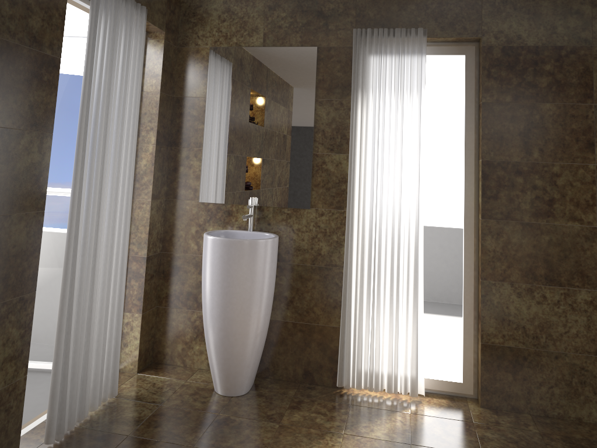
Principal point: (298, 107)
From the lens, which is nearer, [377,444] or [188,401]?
[377,444]

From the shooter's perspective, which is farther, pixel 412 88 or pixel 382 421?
pixel 412 88

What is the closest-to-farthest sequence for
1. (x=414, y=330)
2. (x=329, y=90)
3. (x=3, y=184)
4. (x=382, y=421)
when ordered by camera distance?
(x=3, y=184)
(x=382, y=421)
(x=414, y=330)
(x=329, y=90)

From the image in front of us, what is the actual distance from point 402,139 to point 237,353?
159cm

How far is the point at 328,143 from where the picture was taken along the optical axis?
330 centimetres

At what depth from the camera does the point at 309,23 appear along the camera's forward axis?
11.2ft

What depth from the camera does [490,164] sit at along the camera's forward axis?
307cm

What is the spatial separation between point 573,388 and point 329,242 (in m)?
1.58

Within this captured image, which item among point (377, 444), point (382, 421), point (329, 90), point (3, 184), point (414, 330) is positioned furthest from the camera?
point (329, 90)

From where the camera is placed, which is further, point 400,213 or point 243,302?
point 400,213

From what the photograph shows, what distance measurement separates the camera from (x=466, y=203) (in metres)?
3.17

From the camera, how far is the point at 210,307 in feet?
9.53

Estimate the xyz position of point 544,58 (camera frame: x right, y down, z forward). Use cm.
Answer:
(151, -30, 309)

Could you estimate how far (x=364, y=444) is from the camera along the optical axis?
246 cm

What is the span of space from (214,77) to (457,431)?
8.30 ft

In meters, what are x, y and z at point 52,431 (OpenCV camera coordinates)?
(-1.12, 1.48, 2.30)

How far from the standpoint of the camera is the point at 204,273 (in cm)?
297

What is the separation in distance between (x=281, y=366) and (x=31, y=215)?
1839 millimetres

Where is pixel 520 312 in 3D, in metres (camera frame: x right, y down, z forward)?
(1.30, 1.19, 2.94)

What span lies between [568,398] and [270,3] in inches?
118

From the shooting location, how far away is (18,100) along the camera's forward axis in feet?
7.02

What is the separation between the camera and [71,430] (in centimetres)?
246

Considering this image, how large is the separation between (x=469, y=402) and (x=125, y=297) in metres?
2.19
